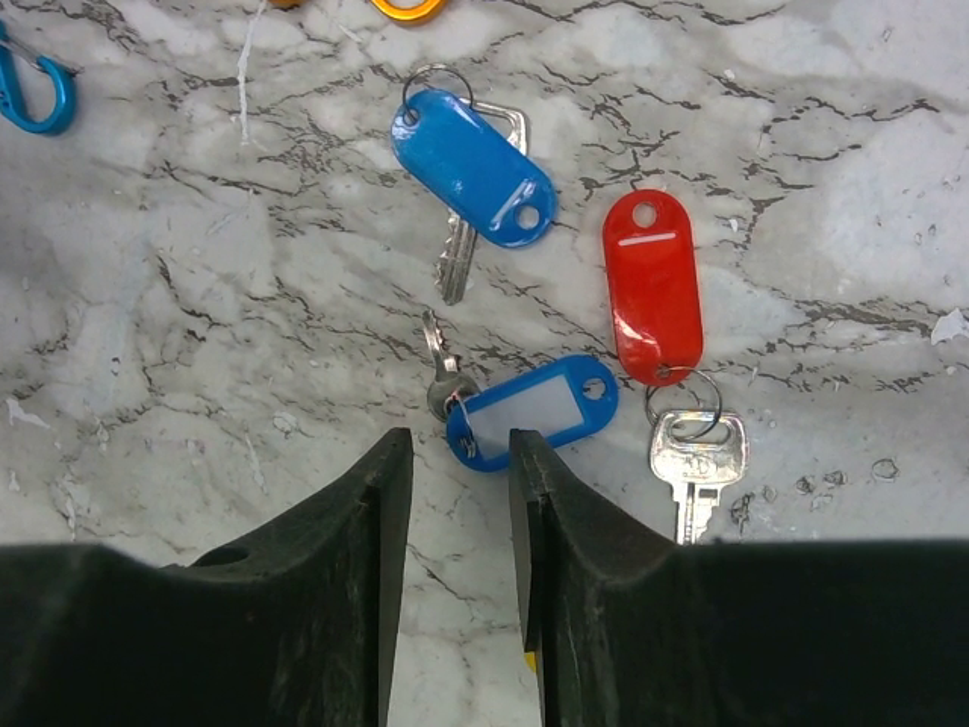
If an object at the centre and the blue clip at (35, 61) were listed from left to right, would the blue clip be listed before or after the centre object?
Before.
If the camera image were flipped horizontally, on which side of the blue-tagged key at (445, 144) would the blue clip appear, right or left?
Right.
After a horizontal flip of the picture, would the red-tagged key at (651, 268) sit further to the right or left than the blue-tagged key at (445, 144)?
Left.
